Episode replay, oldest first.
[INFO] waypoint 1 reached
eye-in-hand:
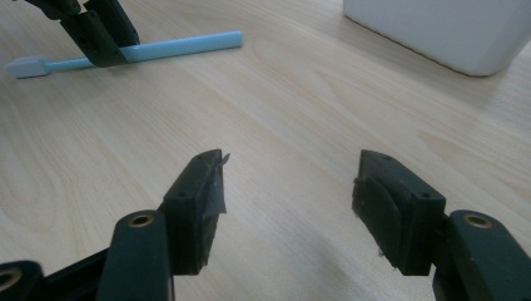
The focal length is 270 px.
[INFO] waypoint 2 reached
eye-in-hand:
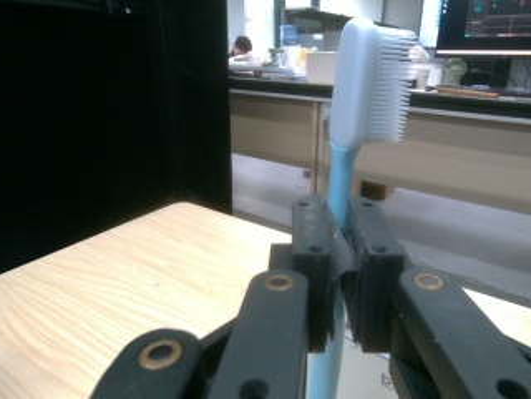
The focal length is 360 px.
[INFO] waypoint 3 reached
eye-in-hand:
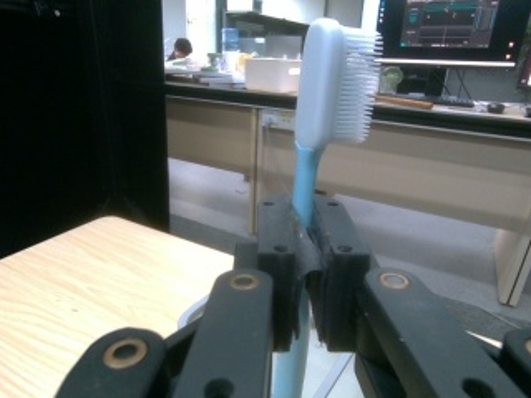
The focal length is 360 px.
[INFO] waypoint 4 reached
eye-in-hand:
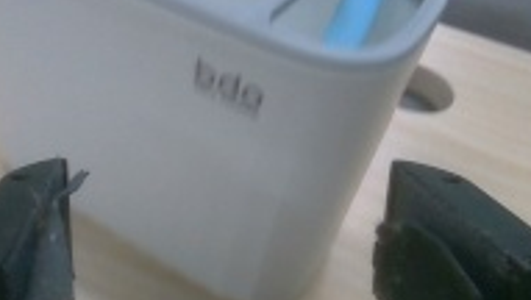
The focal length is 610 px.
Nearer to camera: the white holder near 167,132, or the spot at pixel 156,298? white holder near 167,132
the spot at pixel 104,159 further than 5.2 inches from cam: yes
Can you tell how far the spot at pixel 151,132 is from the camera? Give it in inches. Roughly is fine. 7
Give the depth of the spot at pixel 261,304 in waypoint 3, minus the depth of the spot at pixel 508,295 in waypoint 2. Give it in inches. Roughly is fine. -50
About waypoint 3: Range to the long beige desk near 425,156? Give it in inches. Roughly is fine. 54
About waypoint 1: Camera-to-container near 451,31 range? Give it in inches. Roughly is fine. 8
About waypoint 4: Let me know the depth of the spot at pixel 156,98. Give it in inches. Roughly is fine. 7
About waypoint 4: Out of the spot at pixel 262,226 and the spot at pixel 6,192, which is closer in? spot at pixel 6,192
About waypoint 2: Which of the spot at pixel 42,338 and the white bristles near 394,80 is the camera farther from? spot at pixel 42,338
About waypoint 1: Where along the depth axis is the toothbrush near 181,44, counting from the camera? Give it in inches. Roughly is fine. 9
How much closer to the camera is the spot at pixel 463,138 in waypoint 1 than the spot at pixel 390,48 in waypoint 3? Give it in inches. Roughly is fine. 58
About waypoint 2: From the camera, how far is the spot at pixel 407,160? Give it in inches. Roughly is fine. 58
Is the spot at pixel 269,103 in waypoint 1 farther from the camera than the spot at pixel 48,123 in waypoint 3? no
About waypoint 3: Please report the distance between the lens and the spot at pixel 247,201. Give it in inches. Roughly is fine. 89
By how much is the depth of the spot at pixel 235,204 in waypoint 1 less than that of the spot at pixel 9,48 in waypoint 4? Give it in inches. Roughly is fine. 2
